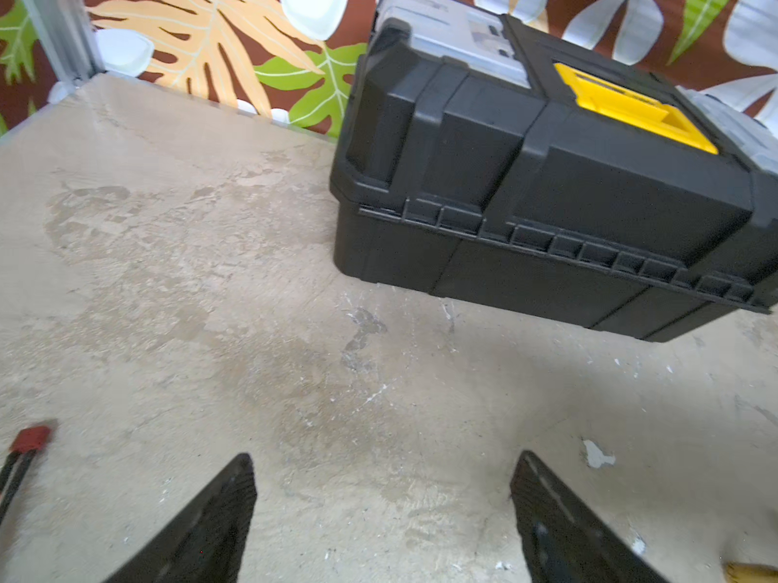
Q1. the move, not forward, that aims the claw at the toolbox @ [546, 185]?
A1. 107 mm right and 45 mm up.

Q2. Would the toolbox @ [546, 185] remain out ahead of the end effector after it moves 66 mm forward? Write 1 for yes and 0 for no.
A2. 1

